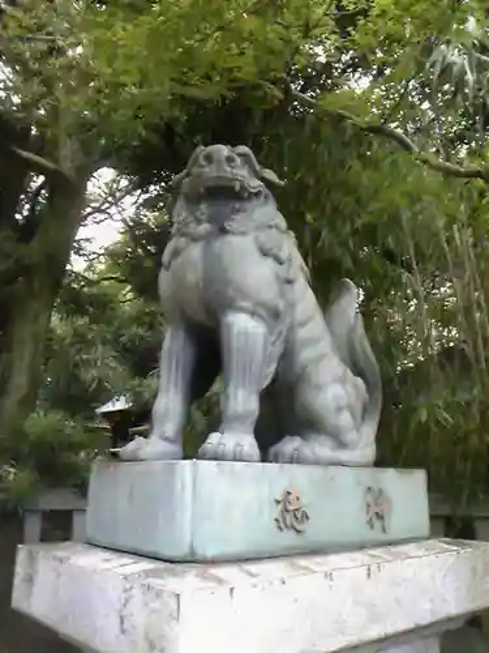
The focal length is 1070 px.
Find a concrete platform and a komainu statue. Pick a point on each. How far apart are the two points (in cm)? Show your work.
Concrete platform: at (251, 508), depth: about 318.4 cm
Komainu statue: at (256, 331), depth: about 344.3 cm
Offset in the image plane: about 52.7 cm
Depth offset = 344.3 - 318.4 = 25.9 cm
Distance = sqrt(offset in the image plane^2 + depth offset^2) = sqrt(52.7^2 + 25.9^2) = 58.7 cm
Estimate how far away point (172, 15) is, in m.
4.011
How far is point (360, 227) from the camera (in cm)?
505.7
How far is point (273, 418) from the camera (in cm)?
380.6
